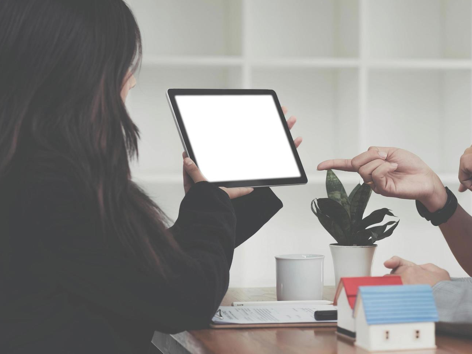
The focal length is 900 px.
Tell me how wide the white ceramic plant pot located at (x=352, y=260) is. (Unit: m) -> 0.071m
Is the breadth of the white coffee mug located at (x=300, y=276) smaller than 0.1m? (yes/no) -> Yes
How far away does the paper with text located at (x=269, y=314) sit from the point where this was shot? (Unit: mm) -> 1409mm
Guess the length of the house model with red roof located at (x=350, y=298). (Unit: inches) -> 3.8in
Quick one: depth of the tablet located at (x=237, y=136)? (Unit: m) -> 1.628m
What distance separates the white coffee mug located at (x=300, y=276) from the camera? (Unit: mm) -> 1525mm
